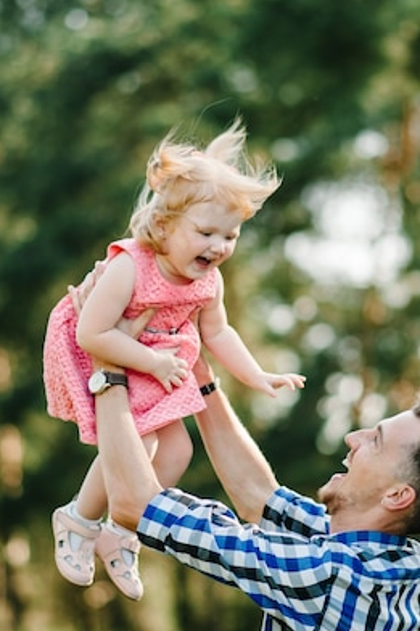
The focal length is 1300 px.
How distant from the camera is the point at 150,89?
67.0 feet

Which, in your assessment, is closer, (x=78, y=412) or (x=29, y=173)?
(x=78, y=412)

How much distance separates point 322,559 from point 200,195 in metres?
0.84

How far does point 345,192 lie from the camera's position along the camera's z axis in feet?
65.2

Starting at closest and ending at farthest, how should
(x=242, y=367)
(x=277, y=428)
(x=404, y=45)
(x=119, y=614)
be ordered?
(x=242, y=367)
(x=404, y=45)
(x=277, y=428)
(x=119, y=614)

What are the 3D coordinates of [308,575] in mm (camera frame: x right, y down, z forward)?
(205, 544, 2693)

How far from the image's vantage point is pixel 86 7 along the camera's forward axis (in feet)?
74.7

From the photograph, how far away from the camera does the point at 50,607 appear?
110 feet

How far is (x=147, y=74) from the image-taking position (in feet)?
65.5

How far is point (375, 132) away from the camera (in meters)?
17.8

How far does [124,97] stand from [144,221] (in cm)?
1791

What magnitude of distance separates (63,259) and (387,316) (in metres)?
5.13

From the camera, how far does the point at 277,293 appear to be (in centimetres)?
2293

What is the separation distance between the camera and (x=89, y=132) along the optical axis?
2108cm

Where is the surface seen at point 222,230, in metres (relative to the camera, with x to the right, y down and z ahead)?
(0.03, -0.19, 2.94)

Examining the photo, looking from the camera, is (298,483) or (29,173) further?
(29,173)

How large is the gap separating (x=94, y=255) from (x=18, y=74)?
4.49 m

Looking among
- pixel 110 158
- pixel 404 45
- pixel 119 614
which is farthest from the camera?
pixel 119 614

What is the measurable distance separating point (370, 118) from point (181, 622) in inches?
625

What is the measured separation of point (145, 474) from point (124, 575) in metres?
0.37

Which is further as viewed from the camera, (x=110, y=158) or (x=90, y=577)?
(x=110, y=158)

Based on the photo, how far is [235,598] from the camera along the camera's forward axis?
25.9m

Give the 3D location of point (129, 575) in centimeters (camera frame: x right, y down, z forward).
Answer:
(-19, 61, 304)
